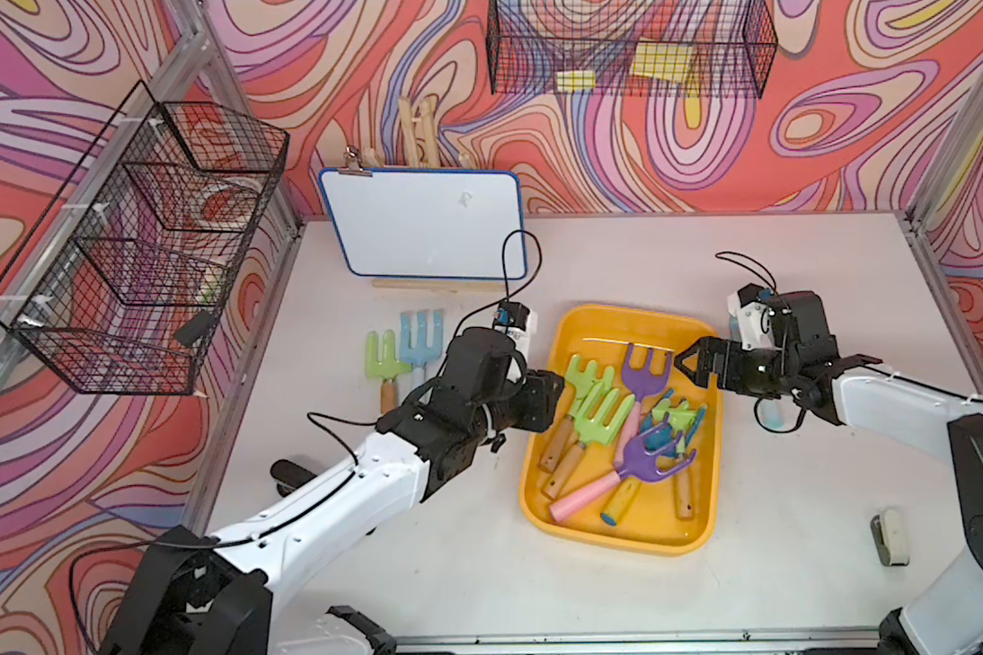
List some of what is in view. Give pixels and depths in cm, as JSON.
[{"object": "small white eraser", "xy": [890, 532], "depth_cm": 82.7}, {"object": "yellow sticky note", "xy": [662, 60], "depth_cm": 91.2}, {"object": "blue framed whiteboard", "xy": [471, 213], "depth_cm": 98.8}]
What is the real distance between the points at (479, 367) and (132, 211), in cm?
48.8
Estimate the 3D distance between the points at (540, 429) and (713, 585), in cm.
30.8
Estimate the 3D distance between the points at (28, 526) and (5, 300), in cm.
23.6
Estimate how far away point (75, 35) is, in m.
0.737
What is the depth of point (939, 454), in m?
0.556
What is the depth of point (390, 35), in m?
0.996
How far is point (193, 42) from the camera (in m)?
0.937
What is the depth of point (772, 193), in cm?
123.4
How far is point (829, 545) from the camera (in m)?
0.857
